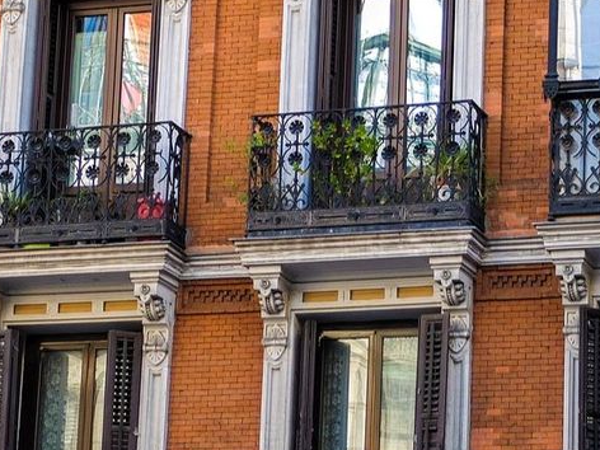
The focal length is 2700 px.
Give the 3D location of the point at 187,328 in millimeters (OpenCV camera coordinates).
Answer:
(-1037, 955, 24859)

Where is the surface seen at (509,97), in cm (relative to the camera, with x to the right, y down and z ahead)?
(190, -116, 2450)

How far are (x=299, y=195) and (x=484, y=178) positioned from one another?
1691 mm

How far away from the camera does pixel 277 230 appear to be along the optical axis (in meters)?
24.2

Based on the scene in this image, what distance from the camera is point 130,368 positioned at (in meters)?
24.8

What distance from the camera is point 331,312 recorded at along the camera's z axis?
2436cm

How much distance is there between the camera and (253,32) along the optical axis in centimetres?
2556

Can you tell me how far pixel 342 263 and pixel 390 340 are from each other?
970mm

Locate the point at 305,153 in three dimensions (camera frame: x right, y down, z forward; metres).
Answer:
(0.05, -0.66, 24.61)

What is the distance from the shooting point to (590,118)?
2361 cm

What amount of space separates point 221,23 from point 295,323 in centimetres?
314

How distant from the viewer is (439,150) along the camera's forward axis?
24158mm

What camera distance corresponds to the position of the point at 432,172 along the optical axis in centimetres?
2411

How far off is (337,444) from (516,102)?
3.49 metres

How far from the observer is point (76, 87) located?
86.6 feet

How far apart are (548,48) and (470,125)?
3.31ft

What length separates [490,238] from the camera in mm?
24051

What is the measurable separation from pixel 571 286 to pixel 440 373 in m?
1.40
